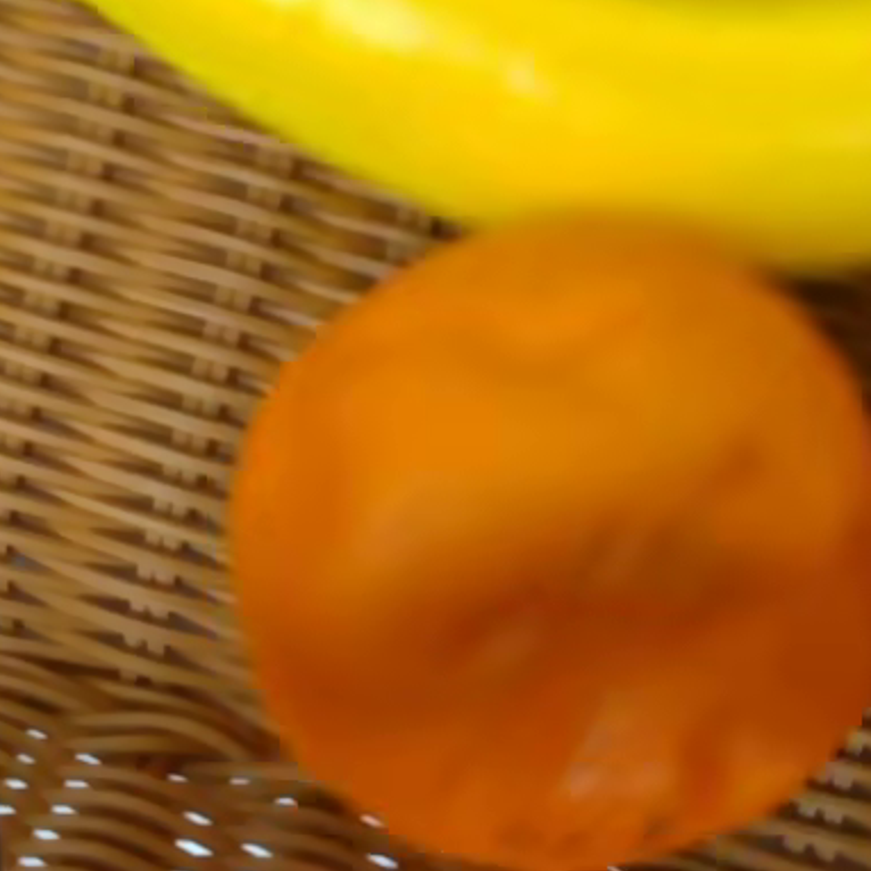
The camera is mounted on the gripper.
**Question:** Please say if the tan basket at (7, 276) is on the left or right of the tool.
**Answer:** For alignment with the tan basket at (7, 276), the direction of travel is left.

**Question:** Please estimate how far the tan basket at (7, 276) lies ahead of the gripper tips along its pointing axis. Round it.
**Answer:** The forward offset of the tan basket at (7, 276) from the gripper's fingertips along the gripper's axis is 4 in.

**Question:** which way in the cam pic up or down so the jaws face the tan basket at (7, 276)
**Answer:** In the wrist camera image, pointing straight at the tan basket at (7, 276) requires the gripper to move up.

